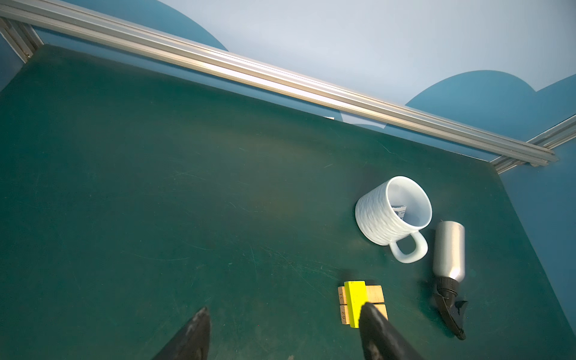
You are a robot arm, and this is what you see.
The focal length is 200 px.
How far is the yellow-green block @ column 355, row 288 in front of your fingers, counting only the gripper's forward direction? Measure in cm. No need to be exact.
Still 16 cm.

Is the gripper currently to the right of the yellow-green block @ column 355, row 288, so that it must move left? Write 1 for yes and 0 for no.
0

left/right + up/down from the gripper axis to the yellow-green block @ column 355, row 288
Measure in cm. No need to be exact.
Move the gripper 11 cm to the right and 17 cm down.

